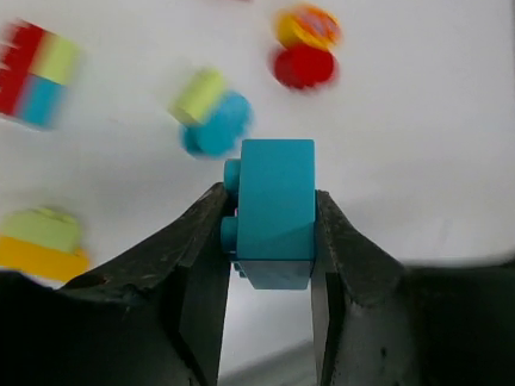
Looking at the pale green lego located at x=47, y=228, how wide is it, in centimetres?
I'd say 2.5 centimetres.

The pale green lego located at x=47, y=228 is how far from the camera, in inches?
About 12.5 inches.

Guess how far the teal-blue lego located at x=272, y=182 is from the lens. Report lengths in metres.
It's 0.127 metres away.

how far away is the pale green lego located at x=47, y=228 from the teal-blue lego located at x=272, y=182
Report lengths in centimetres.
Around 25.3 centimetres.

